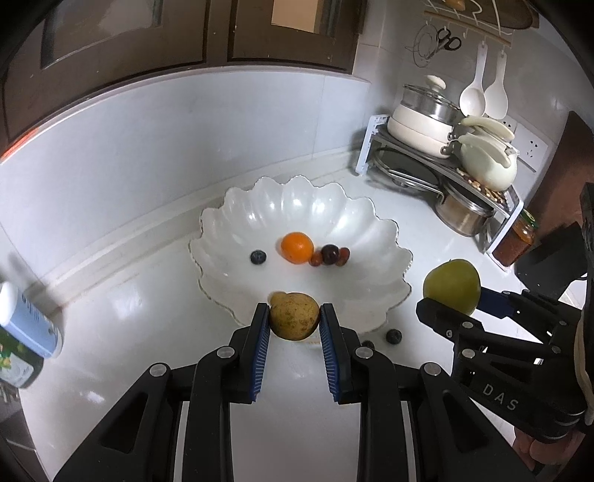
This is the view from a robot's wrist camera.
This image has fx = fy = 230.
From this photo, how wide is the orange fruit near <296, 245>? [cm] My estimate is 4.5 centimetres.
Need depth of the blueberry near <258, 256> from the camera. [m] I'd estimate 0.311 metres.
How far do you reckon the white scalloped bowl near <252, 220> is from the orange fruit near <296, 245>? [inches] approx 3.6 inches
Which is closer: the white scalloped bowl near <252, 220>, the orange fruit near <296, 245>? the orange fruit
